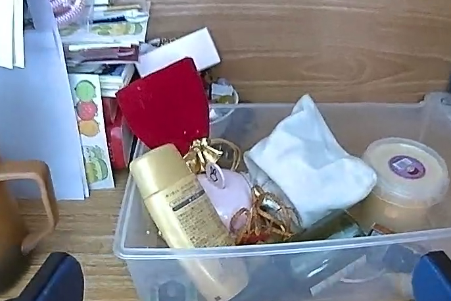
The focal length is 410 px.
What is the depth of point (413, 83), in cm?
47.2
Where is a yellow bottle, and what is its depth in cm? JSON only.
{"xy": [177, 204], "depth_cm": 23.3}
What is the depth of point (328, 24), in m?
0.419
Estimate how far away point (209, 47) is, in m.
0.341
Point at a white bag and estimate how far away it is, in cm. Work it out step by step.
Location: (302, 157)
Edges: (274, 130), (342, 209)
Size in pixels = √((342 − 274)² + (209 − 130)²) = 104 px
Real size ≈ 7.7 cm
Depth = focal length × real size ÷ size in pixels = 410 × 7.7 ÷ 104 = 30.4 cm
